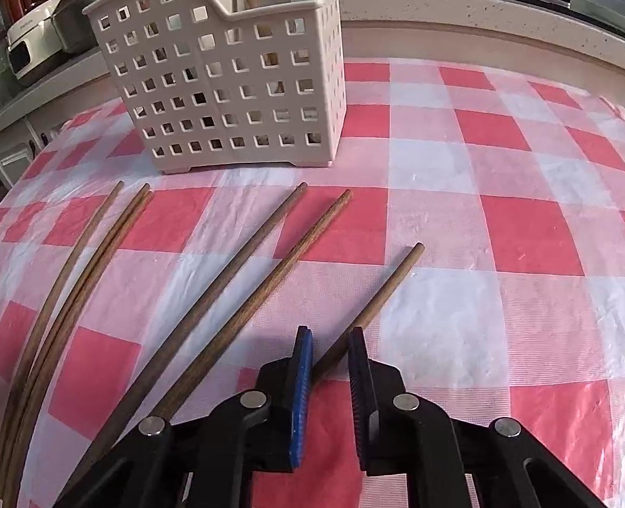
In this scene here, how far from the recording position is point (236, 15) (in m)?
0.131

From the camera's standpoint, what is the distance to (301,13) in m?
0.129

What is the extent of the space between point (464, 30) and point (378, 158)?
0.794 ft

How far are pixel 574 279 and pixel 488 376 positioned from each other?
0.254ft

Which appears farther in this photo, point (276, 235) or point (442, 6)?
point (442, 6)

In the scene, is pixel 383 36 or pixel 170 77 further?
pixel 383 36

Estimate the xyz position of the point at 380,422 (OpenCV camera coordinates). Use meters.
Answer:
(0.016, 0.042, 0.073)

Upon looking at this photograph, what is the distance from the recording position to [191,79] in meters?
0.170

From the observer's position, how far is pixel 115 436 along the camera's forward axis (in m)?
0.115

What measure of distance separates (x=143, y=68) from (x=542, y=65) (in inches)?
16.75

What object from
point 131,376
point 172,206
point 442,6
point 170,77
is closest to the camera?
point 131,376

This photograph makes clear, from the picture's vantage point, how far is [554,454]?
0.085 metres

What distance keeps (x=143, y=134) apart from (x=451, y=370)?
0.241m

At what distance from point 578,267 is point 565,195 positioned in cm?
6.2

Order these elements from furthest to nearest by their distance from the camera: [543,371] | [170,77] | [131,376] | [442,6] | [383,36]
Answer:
1. [383,36]
2. [442,6]
3. [170,77]
4. [131,376]
5. [543,371]

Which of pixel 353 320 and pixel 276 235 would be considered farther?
pixel 276 235

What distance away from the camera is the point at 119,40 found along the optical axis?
0.145m

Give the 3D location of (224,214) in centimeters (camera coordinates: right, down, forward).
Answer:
(-5.4, -2.4, 19.6)

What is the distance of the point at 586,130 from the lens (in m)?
0.217

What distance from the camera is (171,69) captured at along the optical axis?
16.3cm

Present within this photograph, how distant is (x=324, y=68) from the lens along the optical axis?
15.5 cm

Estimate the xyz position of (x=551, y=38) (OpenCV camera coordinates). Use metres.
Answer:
(0.273, -0.254, 0.242)

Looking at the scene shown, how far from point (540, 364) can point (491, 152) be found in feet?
0.510
